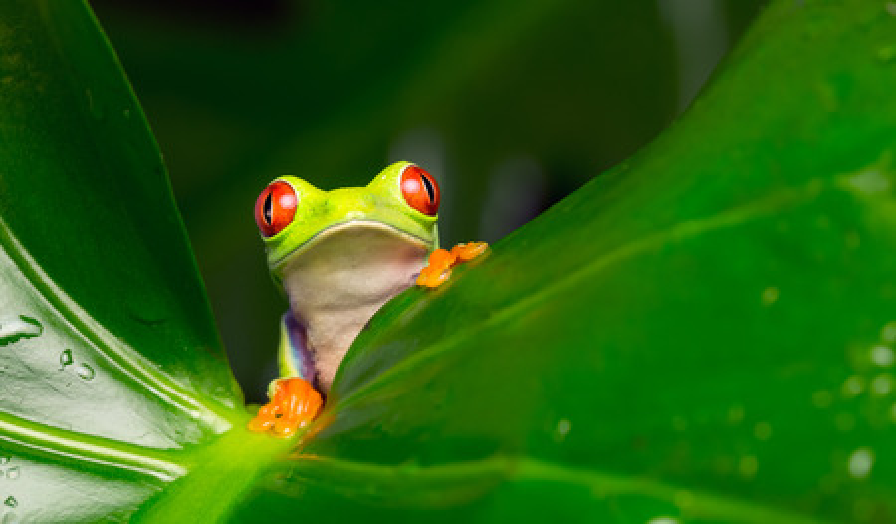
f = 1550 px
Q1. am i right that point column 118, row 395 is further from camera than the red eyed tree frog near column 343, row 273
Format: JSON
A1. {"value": false}

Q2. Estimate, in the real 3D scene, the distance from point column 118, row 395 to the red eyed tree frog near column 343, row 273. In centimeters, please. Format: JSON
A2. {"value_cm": 3.7}

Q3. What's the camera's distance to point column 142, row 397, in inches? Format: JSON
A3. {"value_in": 6.2}

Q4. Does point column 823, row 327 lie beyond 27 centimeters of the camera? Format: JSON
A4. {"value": false}

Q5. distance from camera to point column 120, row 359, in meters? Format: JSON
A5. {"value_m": 0.157}

